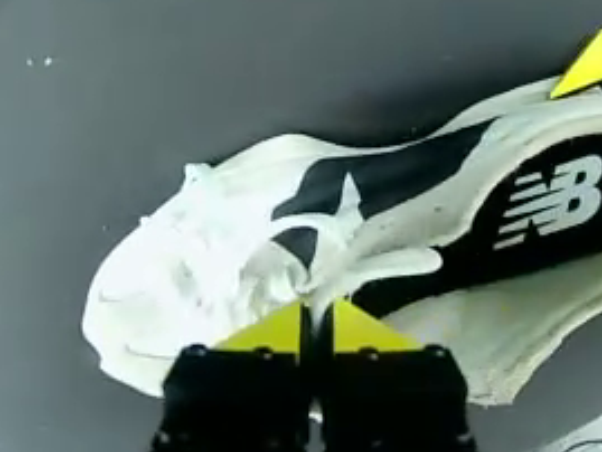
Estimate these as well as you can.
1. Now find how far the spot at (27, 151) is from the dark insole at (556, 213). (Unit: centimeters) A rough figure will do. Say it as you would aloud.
Twenty-eight centimetres
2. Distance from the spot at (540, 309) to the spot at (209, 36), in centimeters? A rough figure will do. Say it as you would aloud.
Nineteen centimetres
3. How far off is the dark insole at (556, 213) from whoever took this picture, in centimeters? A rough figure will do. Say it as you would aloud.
Eighteen centimetres
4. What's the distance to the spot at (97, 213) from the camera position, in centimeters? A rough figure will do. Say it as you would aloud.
Twenty-five centimetres
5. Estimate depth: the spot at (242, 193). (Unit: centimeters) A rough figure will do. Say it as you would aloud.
Twenty centimetres
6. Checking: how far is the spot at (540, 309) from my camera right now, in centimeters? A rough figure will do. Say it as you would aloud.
Sixteen centimetres
